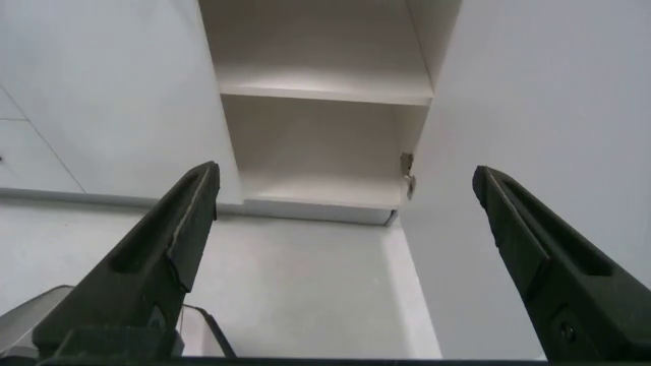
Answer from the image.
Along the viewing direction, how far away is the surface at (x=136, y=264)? about 8.0 cm
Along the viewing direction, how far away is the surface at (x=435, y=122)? about 57.2 cm
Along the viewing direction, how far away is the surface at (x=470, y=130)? about 45.4 cm
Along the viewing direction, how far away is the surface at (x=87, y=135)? about 69.4 cm
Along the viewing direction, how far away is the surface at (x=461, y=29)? about 46.1 cm
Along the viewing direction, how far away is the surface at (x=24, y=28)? about 52.2 cm
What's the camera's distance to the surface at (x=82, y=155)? about 74.5 cm
